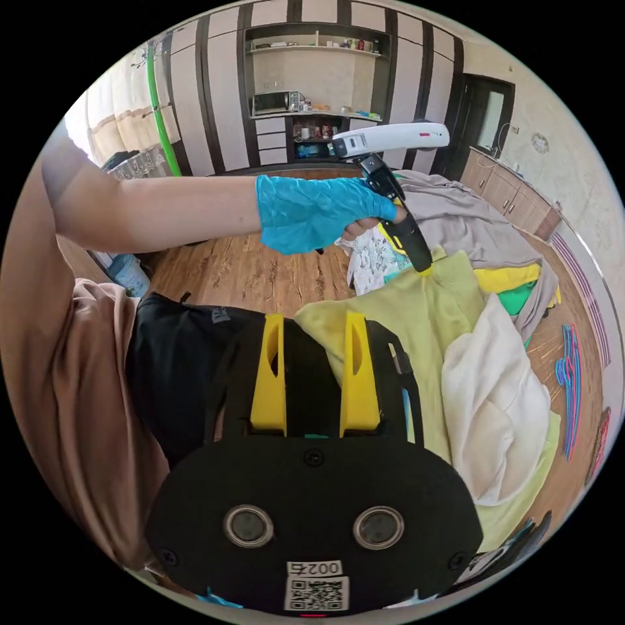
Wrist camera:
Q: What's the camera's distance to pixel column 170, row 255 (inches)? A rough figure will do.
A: 50 inches
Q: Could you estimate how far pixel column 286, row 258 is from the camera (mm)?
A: 1164 millimeters
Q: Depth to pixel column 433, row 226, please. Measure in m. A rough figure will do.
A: 0.37 meters
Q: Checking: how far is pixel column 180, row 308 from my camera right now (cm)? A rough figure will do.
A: 18 centimeters
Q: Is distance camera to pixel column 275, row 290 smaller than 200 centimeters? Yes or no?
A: yes
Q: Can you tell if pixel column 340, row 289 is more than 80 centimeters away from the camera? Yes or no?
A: yes
